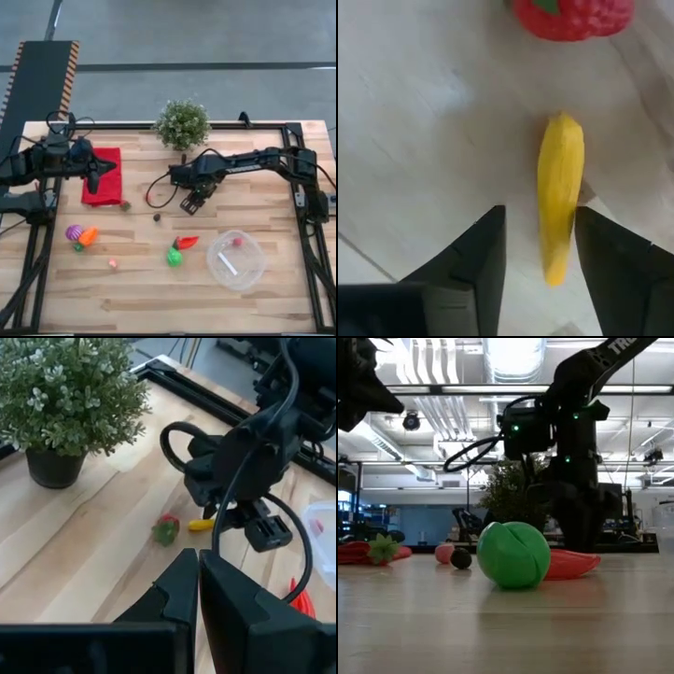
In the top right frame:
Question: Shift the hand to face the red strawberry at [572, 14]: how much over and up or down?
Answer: Adjust 3 millimetres right and 65 millimetres up.

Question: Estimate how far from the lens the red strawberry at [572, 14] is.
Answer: Looks like 73 millimetres.

